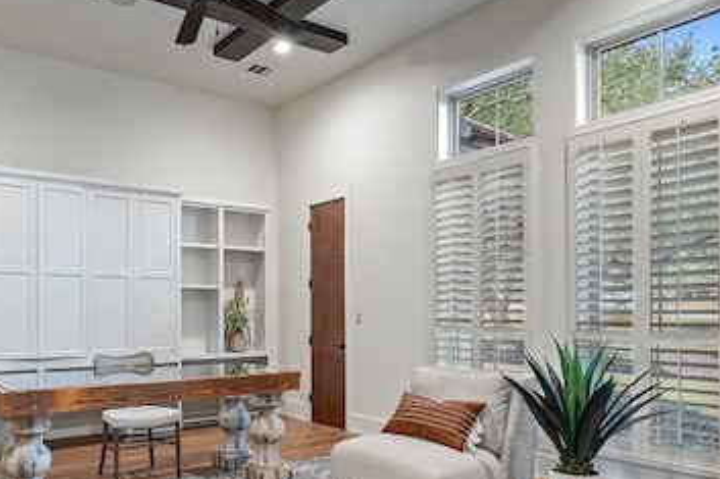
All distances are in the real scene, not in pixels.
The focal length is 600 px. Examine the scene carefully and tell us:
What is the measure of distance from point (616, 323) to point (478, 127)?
1996 millimetres

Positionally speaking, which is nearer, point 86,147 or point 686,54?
point 686,54

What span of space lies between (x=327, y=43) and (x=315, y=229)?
1920mm

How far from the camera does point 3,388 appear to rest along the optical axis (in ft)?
9.33

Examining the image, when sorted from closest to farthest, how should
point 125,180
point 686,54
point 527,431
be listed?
1. point 527,431
2. point 686,54
3. point 125,180

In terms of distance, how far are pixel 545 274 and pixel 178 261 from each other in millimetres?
3286

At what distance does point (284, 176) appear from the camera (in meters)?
6.89

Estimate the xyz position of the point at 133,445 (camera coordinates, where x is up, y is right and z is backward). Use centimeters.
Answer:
(-168, -185, -453)

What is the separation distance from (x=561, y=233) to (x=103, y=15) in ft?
12.5

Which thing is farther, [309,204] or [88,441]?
[309,204]

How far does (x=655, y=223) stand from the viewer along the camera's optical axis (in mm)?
3810

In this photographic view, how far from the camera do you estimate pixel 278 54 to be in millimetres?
5667

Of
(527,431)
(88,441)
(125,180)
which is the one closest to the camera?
(527,431)

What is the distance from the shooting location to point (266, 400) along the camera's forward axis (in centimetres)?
397

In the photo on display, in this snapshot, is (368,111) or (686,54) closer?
(686,54)

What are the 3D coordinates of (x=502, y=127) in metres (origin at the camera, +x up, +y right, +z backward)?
(0.84, 1.06, -4.95)

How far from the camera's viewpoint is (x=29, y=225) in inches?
185

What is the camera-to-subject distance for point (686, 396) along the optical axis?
11.8ft

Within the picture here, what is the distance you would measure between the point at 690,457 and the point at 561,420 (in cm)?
102

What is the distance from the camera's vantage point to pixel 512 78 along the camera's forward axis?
4.95 metres

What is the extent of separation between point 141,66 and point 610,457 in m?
5.12

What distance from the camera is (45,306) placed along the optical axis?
4711 mm

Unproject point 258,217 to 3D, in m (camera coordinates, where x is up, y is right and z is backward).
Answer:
(0.24, -1.20, -6.85)
